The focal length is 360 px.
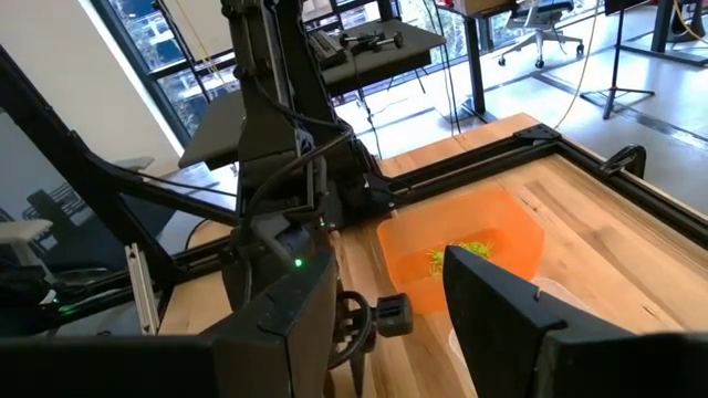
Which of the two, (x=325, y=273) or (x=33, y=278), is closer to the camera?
(x=325, y=273)

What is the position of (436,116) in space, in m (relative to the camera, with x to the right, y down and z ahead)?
(0.587, -0.639, 2.804)

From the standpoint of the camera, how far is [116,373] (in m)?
0.035

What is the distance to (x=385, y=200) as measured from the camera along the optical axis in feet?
2.020

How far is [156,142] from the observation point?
3247mm

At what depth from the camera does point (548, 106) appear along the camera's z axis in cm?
245.2

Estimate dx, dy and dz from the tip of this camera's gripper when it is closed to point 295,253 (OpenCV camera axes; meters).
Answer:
(-0.061, 0.024, 0.167)

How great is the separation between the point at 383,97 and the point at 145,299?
3.119m

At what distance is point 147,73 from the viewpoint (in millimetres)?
3177

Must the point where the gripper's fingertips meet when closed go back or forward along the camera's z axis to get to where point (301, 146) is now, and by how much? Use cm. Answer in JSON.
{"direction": "forward", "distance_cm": 23.1}

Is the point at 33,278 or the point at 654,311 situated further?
the point at 33,278

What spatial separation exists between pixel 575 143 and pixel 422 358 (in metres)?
0.460

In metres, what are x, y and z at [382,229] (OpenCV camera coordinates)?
(0.029, 0.043, 0.500)

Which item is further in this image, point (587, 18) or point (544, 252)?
point (587, 18)

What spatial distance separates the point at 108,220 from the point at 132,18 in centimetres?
324.2

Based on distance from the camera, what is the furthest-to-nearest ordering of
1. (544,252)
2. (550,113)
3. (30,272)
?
1. (550,113)
2. (30,272)
3. (544,252)

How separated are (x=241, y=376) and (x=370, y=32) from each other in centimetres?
125.0

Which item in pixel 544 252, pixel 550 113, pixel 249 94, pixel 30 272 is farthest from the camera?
pixel 550 113

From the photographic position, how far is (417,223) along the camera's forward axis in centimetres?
52.2

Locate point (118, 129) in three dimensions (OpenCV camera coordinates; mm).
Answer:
(-2113, -596, 3096)

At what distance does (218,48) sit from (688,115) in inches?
123.97

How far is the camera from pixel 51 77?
2786 mm

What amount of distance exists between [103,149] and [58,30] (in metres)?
0.945

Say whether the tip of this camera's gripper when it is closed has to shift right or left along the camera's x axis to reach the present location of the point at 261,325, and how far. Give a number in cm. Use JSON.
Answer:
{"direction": "left", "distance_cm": 2.7}

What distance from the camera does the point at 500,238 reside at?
508 mm

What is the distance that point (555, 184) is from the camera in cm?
56.7

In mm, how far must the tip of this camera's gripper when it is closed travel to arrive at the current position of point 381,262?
437
